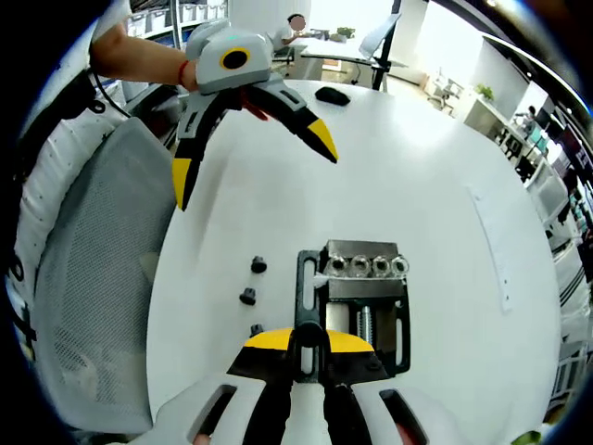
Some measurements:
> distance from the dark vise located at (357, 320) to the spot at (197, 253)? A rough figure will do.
Close to 205 mm.
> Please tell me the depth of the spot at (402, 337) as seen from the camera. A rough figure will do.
191 mm.
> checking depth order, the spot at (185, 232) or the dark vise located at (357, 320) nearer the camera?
The dark vise located at (357, 320).
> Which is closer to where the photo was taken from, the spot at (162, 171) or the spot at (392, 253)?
The spot at (392, 253) is the nearer one.
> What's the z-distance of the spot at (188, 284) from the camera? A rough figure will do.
Maybe 209 mm.
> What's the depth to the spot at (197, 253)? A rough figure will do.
227 mm, roughly.
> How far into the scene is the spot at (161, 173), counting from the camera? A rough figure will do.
I'd estimate 246 mm.
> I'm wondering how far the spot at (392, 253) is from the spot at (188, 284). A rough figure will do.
It comes to 241 mm.
